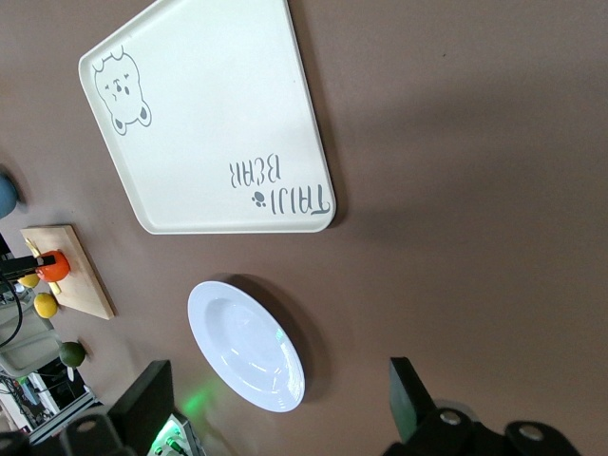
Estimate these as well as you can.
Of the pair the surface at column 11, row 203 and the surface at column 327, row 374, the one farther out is the surface at column 11, row 203.
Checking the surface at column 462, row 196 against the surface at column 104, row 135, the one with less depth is the surface at column 462, row 196.
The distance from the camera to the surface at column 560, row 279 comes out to 0.276 m.
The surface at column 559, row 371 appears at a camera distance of 0.305 m.
